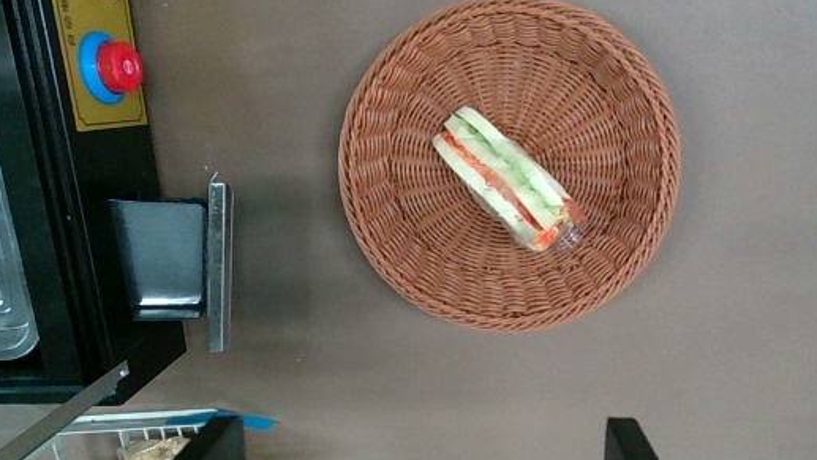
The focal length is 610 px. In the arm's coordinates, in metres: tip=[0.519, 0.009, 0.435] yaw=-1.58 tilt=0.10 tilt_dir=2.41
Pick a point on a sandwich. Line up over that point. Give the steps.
Sandwich: pixel (506, 179)
Spot straight below the gripper: (484, 195)
Error right in the image ≈ 0.017 m
Error up in the image ≈ 0.012 m
Image right, in the arm's axes = (cos(yaw), sin(yaw)) = (cos(-1.58), sin(-1.58)) = (-0.009, -1.000)
Image up, in the arm's axes = (-sin(yaw), cos(yaw)) = (1.000, -0.009)
Move = error right * image right + error up * image up = 0.017 * (-0.009, -1.000) + 0.012 * (1.000, -0.009) = (0.012, -0.017) m
Target = tip + move = (0.519, 0.009) + (0.012, -0.017) = (0.531, -0.008) m
Distance to move = sqrt(0.012^2 + (-0.017)^2) = 0.021 m
Lined up before the move (within 0.02 m)? 0.021 >= 0.02, so no
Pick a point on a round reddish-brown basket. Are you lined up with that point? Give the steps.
Round reddish-brown basket: pixel (424, 255)
Spot straight below the gripper: (484, 195)
Error right in the image ≈ -0.061 m
Error up in the image ≈ -0.073 m
Image right, in the arm's axes = (cos(yaw), sin(yaw)) = (cos(-1.58), sin(-1.58)) = (-0.009, -1.000)
Image up, in the arm's axes = (-sin(yaw), cos(yaw)) = (1.000, -0.009)
Move = error right * image right + error up * image up = -0.061 * (-0.009, -1.000) + (-0.073) * (1.000, -0.009) = (-0.072, 0.062) m
Target = tip + move = (0.519, 0.009) + (-0.072, 0.062) = (0.447, 0.071) m
Distance to move = sqrt((-0.072)^2 + 0.062^2) = 0.095 m
Lined up (within 0.02 m)? 0.095 >= 0.02, so no
